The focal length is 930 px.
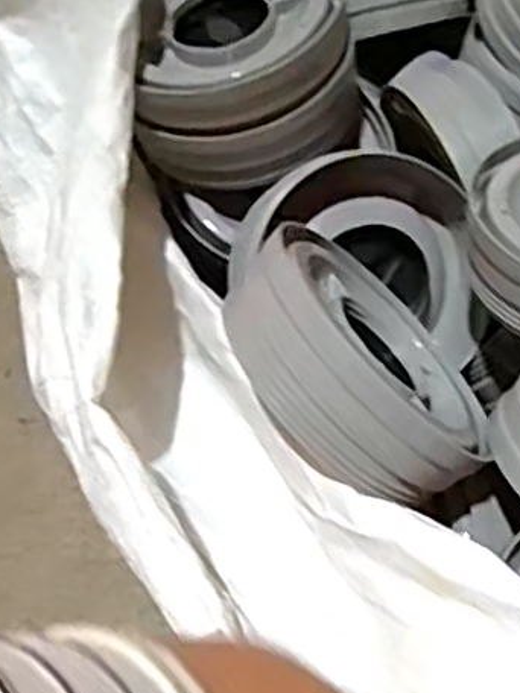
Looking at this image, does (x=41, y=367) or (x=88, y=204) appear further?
(x=41, y=367)

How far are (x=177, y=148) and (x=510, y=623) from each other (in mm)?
368

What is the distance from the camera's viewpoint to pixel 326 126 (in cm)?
61.6

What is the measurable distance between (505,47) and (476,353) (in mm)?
286

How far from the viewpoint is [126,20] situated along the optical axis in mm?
564

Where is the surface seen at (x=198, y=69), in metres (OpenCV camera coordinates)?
(-0.038, -0.172, 0.591)

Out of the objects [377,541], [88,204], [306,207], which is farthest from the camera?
[306,207]

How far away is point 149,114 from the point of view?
58.6cm

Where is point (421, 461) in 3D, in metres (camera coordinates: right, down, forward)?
(0.083, 0.059, 0.466)

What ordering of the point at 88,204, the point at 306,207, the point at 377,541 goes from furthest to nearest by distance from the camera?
the point at 306,207
the point at 88,204
the point at 377,541

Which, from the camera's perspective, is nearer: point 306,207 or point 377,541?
point 377,541

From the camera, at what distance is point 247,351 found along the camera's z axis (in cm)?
46.9

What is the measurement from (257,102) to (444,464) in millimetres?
268

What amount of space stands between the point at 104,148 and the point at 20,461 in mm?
614

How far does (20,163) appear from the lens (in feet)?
2.179

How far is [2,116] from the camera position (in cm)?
66.6

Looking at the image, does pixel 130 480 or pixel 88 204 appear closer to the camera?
pixel 130 480

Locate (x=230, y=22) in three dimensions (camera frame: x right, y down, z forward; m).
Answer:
(-0.019, -0.221, 0.647)

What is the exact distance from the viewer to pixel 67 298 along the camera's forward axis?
1.613ft

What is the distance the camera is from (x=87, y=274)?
49.6 centimetres

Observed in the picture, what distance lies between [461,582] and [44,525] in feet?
2.266

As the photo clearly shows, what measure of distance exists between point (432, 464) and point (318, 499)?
0.201ft

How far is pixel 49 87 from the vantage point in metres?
0.639
